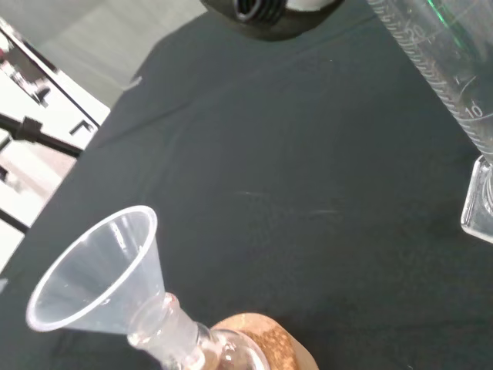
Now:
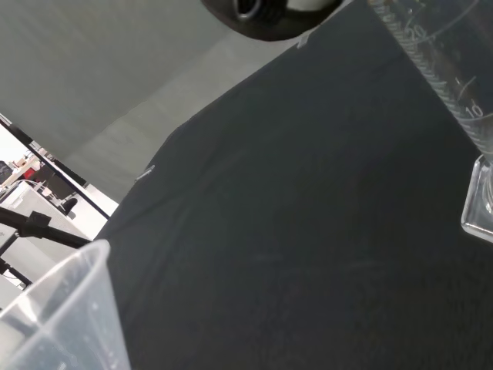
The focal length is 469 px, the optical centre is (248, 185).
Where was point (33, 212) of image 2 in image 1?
[26, 118]
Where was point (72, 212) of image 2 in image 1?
[45, 100]
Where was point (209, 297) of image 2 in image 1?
[201, 220]
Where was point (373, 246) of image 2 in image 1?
[340, 197]
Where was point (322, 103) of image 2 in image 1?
[310, 44]
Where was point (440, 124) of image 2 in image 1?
[409, 92]
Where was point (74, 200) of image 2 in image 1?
[47, 89]
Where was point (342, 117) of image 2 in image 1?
[327, 64]
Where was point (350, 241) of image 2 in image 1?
[322, 190]
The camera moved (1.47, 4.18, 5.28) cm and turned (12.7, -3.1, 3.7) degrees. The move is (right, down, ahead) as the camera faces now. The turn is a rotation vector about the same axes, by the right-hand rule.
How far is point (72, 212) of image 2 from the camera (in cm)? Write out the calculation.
Same point in image 1: (45, 100)
Lens distortion: small
With the camera's turn undone = (45, 100) rotated by (-12.7, 3.1, -3.7) degrees = (75, 218)
Disparity in y = 218 - 212 = 6 px, too small to triangulate
Depth by eye ≈ 331.1 cm
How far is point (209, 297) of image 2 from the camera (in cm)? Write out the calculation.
Same point in image 1: (201, 220)
Lens distortion: small
With the camera's turn undone = (201, 220) rotated by (-12.7, 3.1, -3.7) degrees = (231, 330)
Disparity in y = 330 - 297 = 33 px
Pixels from centre = 330 - 185 = 145 px
Depth = (focal length * move down - pixels from centre * move ahead) / disparity = (469 * 4.18 - 145 * 5.28) / 33 = (1960.42 - 765.6) / 33 = 1194.82 / 33 = 36.2 cm
